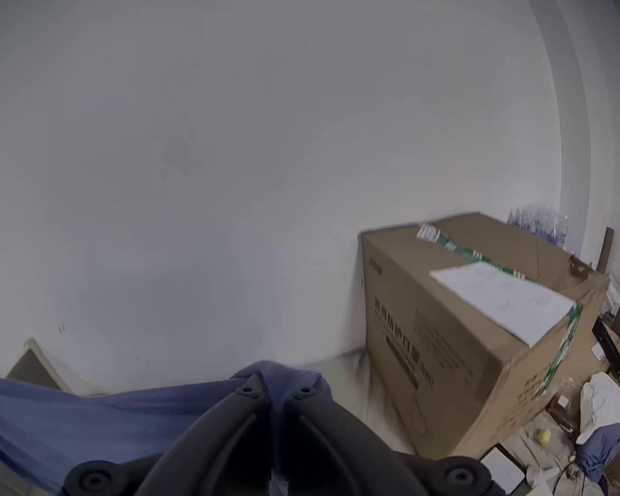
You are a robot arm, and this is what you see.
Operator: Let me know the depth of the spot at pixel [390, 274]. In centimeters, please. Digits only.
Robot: 67.9
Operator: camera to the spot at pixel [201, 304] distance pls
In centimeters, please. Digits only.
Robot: 79.4
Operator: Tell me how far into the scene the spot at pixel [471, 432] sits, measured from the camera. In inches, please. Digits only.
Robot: 14.2
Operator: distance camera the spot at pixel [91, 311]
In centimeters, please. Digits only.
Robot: 70.3
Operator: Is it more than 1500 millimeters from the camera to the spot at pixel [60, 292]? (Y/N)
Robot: N
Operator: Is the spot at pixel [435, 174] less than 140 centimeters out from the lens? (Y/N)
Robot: Y
